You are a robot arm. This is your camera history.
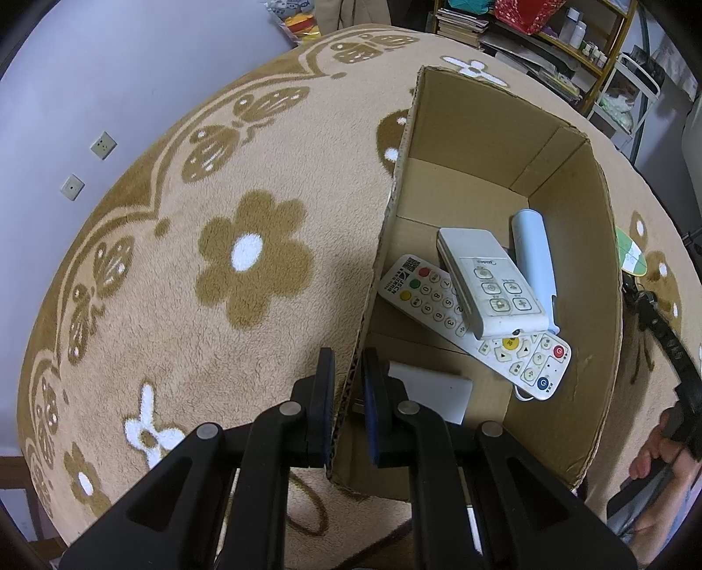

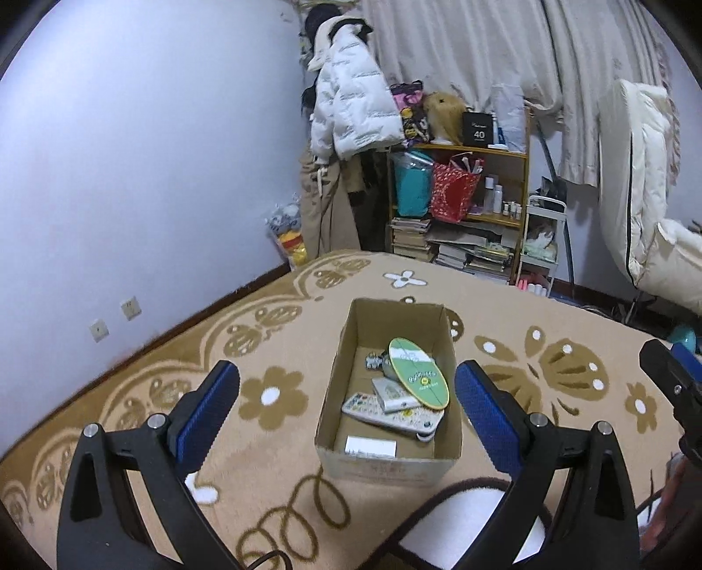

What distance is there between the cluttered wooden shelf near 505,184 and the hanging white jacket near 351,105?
About 825mm
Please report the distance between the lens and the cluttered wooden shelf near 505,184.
About 1114mm
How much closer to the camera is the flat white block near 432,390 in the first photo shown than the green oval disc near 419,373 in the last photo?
167mm
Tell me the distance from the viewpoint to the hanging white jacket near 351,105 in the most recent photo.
About 881mm
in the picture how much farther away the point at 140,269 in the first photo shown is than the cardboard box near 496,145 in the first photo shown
About 49mm
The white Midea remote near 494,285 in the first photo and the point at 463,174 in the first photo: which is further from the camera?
The point at 463,174 in the first photo
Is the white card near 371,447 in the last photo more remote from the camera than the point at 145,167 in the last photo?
No
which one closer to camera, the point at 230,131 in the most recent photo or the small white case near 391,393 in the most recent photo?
The small white case near 391,393 in the most recent photo
